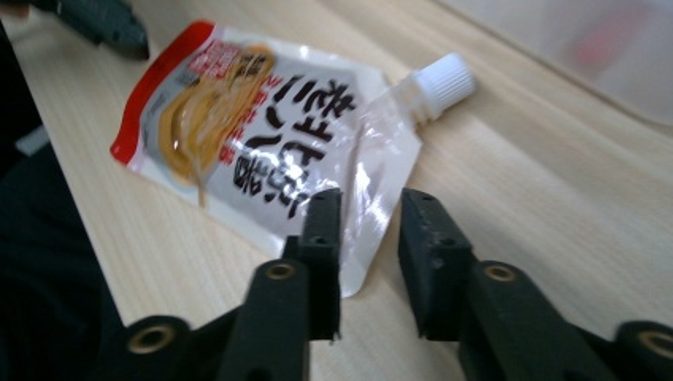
- If I'm facing the camera, should I look to my right or left of the white screw cap at pixel [445, 80] to find the packet at pixel [265, 123]?
- Right.
- A guess about which side of the packet at pixel [265, 123] the white screw cap at pixel [445, 80] is on turned out correct. Which side was guessed, left or right?
- Right.
